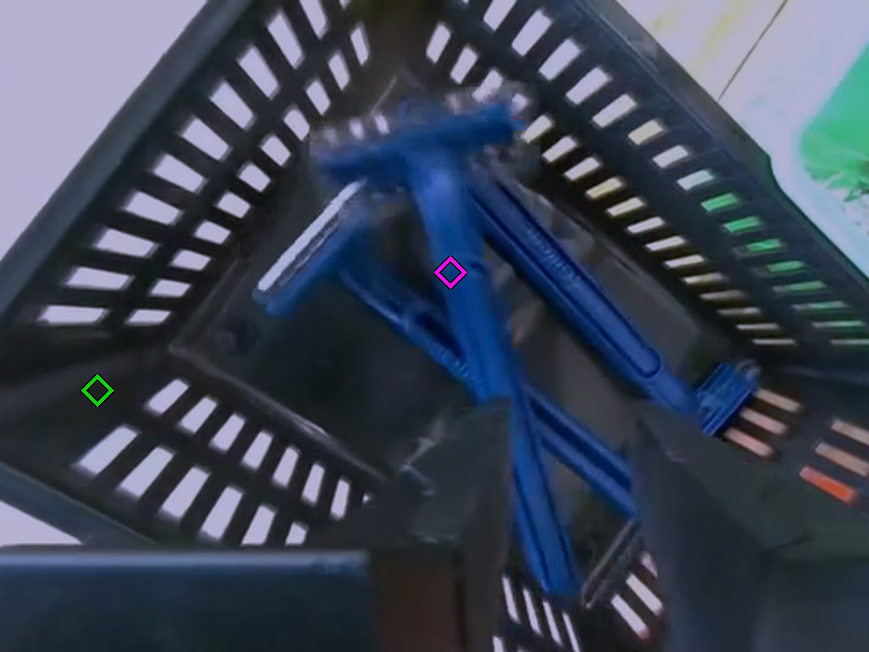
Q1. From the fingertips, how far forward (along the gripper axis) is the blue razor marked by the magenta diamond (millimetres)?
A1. 15 mm

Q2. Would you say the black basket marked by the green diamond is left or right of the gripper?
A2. left

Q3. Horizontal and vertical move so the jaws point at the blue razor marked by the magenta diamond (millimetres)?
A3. left 23 mm, up 27 mm

